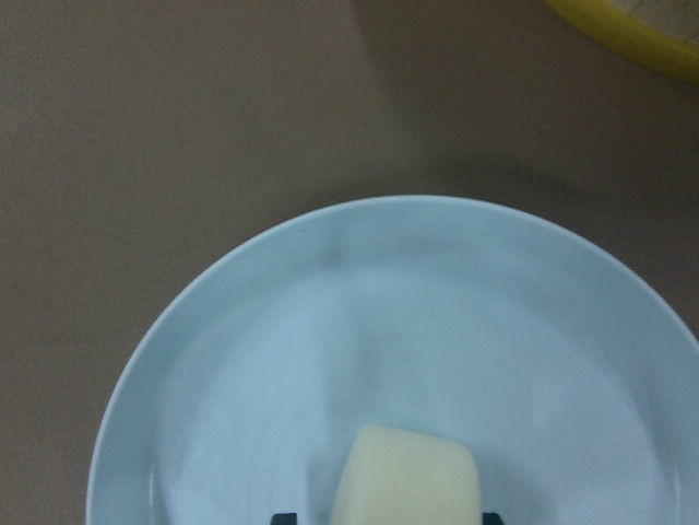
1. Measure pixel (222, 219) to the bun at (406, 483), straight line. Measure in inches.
3.8 inches
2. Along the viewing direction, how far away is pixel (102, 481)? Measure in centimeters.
14.4 centimeters
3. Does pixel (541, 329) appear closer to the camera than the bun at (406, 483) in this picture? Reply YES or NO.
NO
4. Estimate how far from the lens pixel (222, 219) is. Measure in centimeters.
16.5 centimeters
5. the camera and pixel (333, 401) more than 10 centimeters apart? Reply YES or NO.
YES
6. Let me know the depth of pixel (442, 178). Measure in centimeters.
16.2 centimeters
